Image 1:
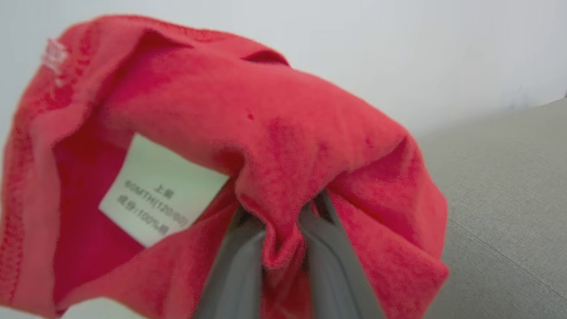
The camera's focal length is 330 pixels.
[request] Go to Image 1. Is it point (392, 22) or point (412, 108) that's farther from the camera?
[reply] point (412, 108)
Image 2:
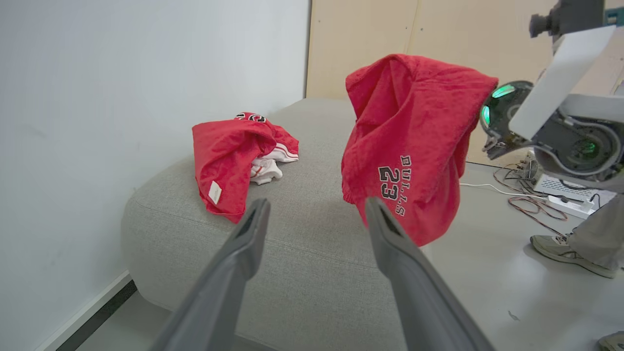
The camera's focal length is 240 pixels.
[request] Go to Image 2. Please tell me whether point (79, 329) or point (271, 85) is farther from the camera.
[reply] point (271, 85)
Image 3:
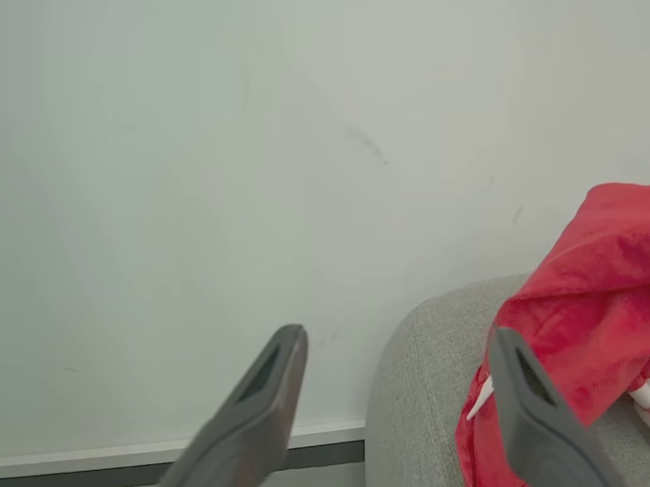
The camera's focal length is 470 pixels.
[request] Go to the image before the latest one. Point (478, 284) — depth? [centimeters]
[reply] 71.2
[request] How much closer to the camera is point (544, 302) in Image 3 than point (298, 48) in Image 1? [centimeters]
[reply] 35.1
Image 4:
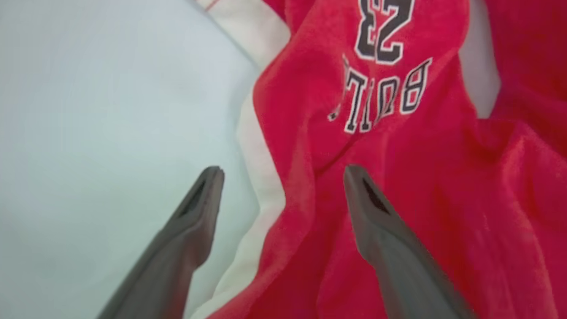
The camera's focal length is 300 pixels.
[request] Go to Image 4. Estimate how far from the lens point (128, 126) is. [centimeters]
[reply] 11.9
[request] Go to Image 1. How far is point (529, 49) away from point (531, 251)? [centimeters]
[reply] 88.2
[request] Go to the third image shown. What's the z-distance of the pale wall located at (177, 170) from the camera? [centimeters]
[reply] 48.0
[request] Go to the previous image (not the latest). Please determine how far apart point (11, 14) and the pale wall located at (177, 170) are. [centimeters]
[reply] 16.7
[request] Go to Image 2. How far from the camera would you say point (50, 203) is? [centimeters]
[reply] 39.3
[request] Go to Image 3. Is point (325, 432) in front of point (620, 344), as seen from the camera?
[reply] No
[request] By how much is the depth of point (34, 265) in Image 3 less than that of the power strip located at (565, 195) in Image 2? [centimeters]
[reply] 63.3
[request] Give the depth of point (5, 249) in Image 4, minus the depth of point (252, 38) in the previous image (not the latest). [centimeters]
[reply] -31.8
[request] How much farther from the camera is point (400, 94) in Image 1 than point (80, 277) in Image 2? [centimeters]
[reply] 30.8
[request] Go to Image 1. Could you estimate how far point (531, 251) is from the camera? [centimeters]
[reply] 43.5
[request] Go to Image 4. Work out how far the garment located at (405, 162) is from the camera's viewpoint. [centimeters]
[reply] 13.3
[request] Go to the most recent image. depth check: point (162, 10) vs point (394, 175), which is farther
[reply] point (394, 175)
